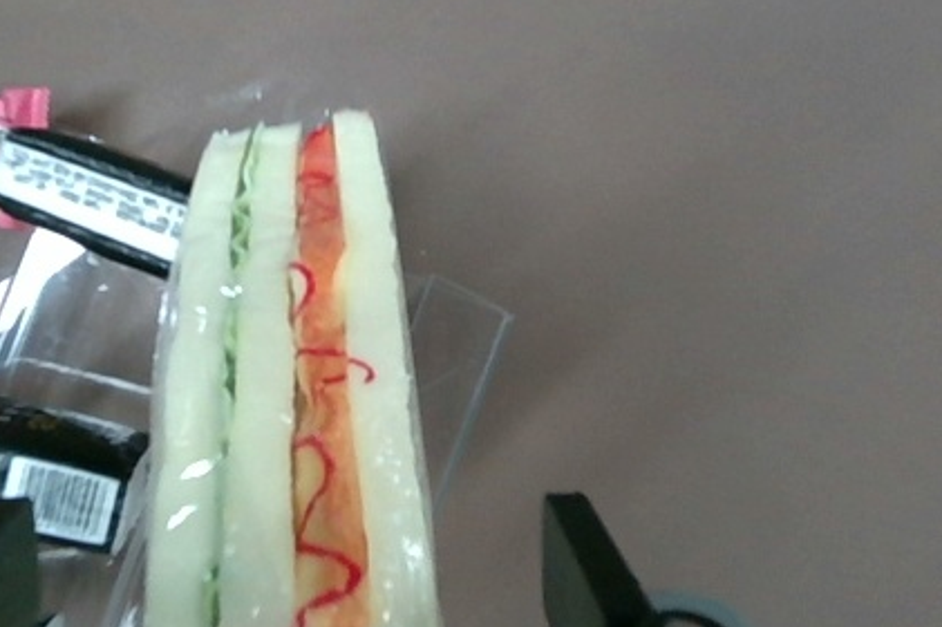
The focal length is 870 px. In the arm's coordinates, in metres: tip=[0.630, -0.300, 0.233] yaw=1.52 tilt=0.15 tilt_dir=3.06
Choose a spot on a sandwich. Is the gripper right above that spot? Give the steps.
Sandwich: at (287, 433)
Where the gripper would land: (299, 494)
Error right in the image: about -0.004 m
Error up in the image: about 0.010 m
Image right, in the arm's axes = (cos(yaw), sin(yaw)) = (cos(1.52), sin(1.52)) = (0.051, 0.999)
Image up, in the arm's axes = (-sin(yaw), cos(yaw)) = (-0.999, 0.051)
Move = error right * image right + error up * image up = -0.004 * (0.051, 0.999) + 0.010 * (-0.999, 0.051) = (-0.010, -0.003) m
New position = tip + move = (0.630, -0.300) + (-0.010, -0.003) = (0.620, -0.303) m
Distance to move = sqrt((-0.010)^2 + (-0.003)^2) = 0.010 m
Lined up (within 0.02 m)? 0.010 < 0.02, so yes
